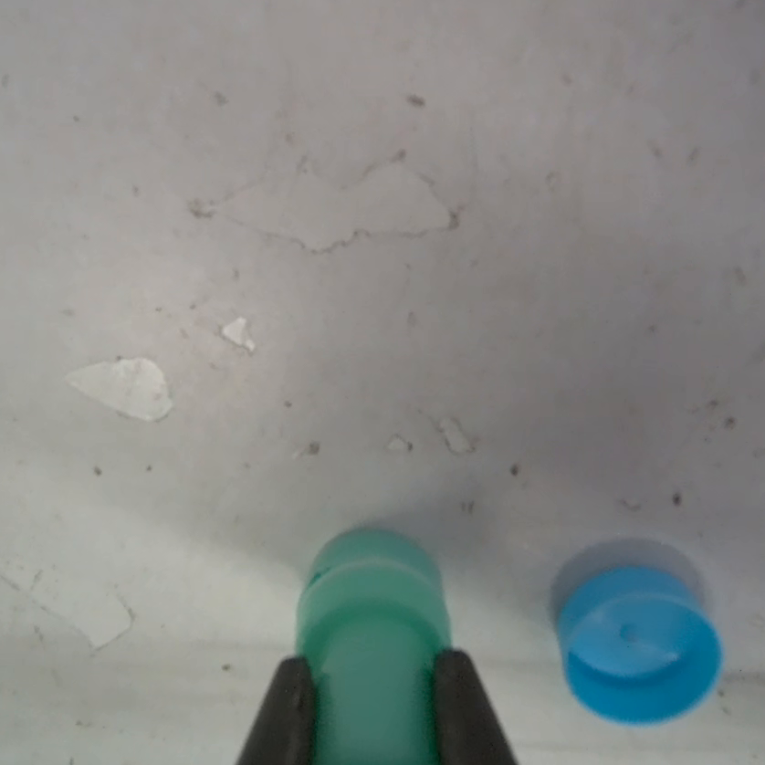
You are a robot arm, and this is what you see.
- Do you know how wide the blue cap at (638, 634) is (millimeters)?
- 26mm.
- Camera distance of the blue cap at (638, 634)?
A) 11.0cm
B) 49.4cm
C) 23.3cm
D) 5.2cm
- A
